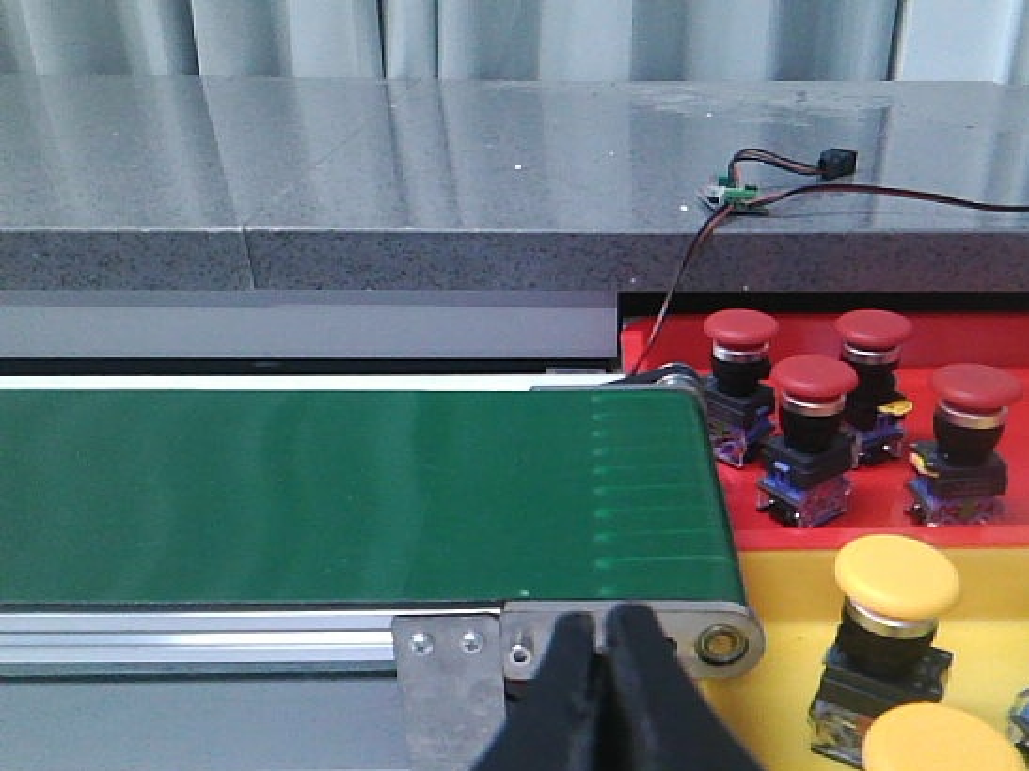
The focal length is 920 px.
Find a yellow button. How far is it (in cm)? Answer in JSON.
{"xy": [892, 574], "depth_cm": 28.5}
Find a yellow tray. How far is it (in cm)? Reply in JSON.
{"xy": [997, 634], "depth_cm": 37.5}
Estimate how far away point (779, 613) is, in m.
0.38
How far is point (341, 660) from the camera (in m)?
0.29
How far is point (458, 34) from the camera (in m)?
1.10
